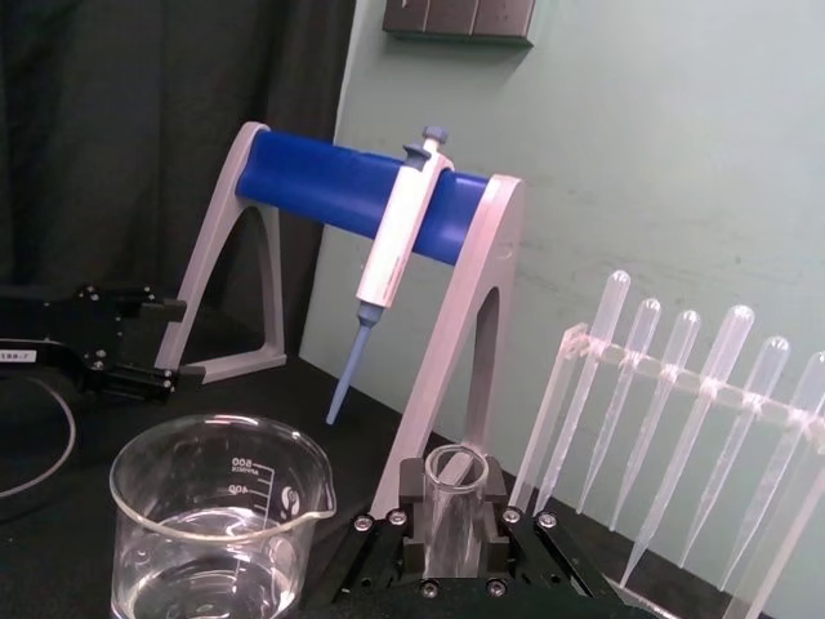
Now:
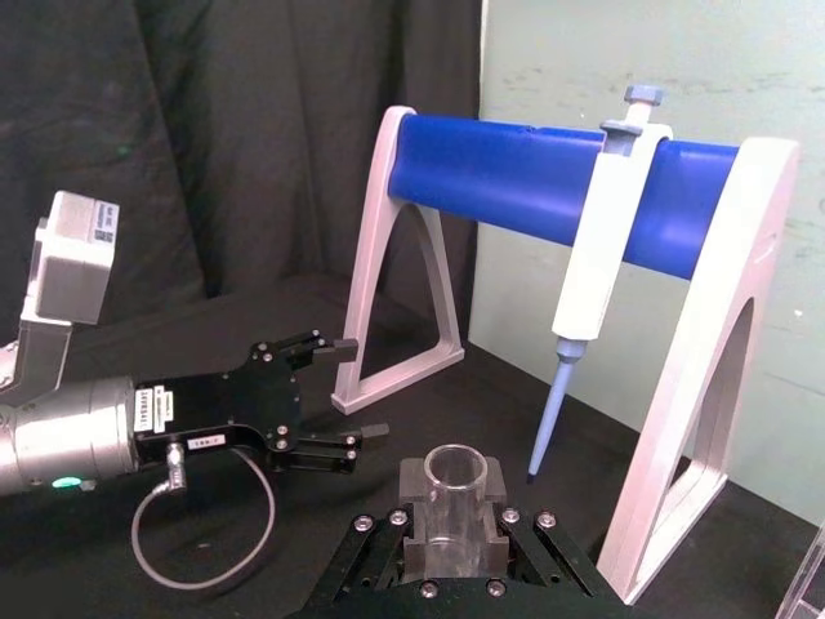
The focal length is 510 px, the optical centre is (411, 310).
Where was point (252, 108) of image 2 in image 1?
[107, 107]
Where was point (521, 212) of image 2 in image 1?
[344, 213]
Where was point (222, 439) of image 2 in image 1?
[33, 356]
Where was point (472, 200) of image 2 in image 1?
[306, 201]
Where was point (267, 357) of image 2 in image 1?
[94, 297]
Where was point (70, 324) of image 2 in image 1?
out of view
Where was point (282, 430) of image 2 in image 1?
[101, 353]
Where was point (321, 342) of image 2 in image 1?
[151, 297]
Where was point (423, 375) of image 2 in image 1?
[243, 372]
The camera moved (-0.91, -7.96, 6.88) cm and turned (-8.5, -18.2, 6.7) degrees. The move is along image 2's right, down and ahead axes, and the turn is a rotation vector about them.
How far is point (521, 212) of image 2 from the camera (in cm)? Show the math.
Same point in image 1: (344, 213)
Lens distortion: small
Corrected for the turn = (344, 213) rotated by (8.5, 18.2, -6.7) degrees = (492, 130)
Shift in y = 130 − 212 = -82 px
Pixels from centre = 130 − 310 = -180 px
Depth = (focal length × move down − pixels from centre × move ahead) ÷ shift = (510 × (-7.96) − (-180) × 6.88) ÷ (-82) = (-4059.6 − (-1238.4)) ÷ (-82) = -2821.2 ÷ (-82) = 34.4 cm
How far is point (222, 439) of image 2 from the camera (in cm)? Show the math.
Same point in image 1: (33, 356)
Lens distortion: small
Corrected for the turn = (33, 356) rotated by (8.5, 18.2, -6.7) degrees = (246, 307)
Shift in y = 307 − 439 = -132 px
Pixels from centre = 307 − 310 = -3 px
Depth = (focal length × move down − pixels from centre × move ahead) ÷ shift = (510 × (-7.96) − (-3) × 6.88) ÷ (-132) = (-4059.6 − (-20.64)) ÷ (-132) = -4038.96 ÷ (-132) = 30.6 cm
